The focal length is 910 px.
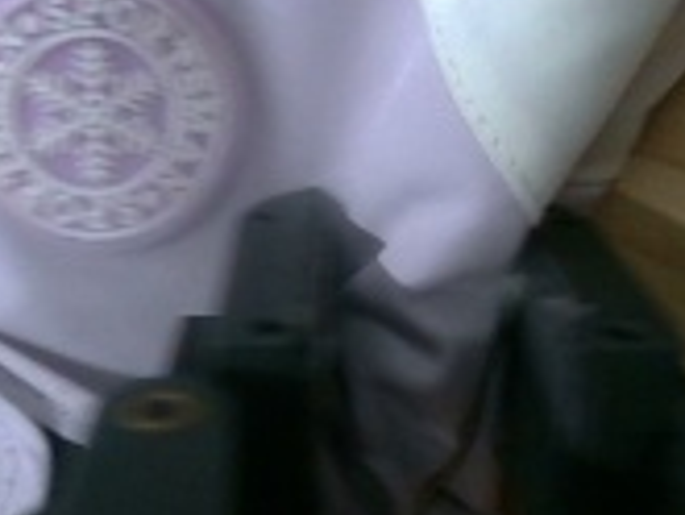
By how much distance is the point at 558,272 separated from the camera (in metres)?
0.09

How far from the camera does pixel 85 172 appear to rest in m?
0.10

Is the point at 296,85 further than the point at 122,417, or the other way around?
the point at 296,85

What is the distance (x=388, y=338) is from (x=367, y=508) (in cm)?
1.9

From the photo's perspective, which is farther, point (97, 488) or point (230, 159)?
point (230, 159)

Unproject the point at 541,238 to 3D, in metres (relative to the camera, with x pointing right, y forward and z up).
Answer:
(0.020, 0.094, 0.002)

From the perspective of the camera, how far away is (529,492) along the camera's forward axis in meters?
0.08

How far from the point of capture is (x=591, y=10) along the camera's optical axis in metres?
0.09

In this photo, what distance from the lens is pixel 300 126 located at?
0.10 m

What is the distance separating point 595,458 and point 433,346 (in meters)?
0.02

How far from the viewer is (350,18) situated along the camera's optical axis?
9.5 cm

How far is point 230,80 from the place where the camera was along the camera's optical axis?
94 mm

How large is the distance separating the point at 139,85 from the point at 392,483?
4.9cm

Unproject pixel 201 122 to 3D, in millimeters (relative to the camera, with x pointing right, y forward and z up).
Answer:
(-15, 95, 14)

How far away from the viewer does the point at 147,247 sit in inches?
3.88

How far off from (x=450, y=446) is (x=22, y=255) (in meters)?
0.05

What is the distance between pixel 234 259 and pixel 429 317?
21mm

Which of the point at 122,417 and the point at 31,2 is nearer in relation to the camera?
the point at 122,417

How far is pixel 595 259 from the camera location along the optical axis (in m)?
0.09

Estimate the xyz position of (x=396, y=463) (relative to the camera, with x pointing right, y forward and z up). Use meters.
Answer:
(0.006, 0.095, -0.021)
